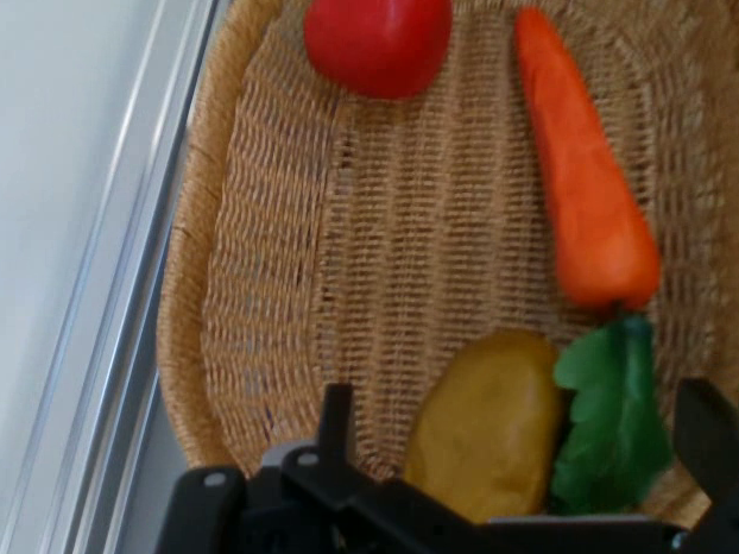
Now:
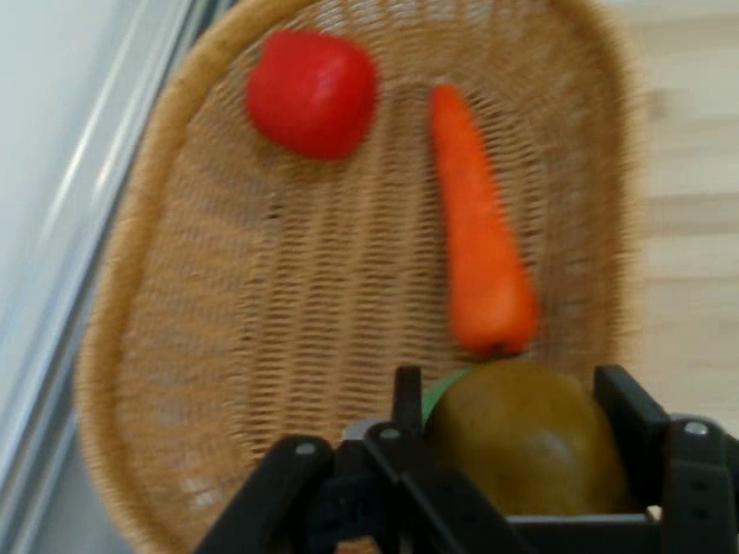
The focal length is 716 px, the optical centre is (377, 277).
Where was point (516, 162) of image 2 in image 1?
[616, 85]
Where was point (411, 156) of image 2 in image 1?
[493, 86]
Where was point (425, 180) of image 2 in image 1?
[511, 112]
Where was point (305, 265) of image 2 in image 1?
[385, 216]
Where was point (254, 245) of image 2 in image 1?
[327, 197]
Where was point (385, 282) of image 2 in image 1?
[476, 230]
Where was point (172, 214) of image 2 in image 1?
[239, 170]
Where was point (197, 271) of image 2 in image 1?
[269, 231]
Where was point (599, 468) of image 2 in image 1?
out of view
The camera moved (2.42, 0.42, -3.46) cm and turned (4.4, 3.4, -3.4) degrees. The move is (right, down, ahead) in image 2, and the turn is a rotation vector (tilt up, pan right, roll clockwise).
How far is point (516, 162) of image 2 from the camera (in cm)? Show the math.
Match in image 1: (616, 85)
Lens distortion: small
Corrected for the turn = (616, 85) rotated by (-4.4, -3.4, 3.4) degrees = (575, 158)
Parallax in x = 575 − 516 = 59 px
Pixels from centre = 575 − 377 = 198 px
Depth = (focal length × move right − pixels from centre × move ahead) / parallax = (716 × 2.42 − 198 × (-3.46)) / 59 = (1732.72 − (-685.08)) / 59 = 2417.8 / 59 = 41.0 cm
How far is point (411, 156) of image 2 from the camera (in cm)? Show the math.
Match in image 1: (493, 86)
Lens distortion: small
Corrected for the turn = (493, 86) rotated by (-4.4, -3.4, 3.4) degrees = (457, 151)
Parallax in x = 457 − 411 = 46 px
Pixels from centre = 457 − 377 = 80 px
Depth = (focal length × move right − pixels from centre × move ahead) / parallax = (716 × 2.42 − 80 × (-3.46)) / 46 = (1732.72 − (-276.8)) / 46 = 2009.52 / 46 = 43.7 cm
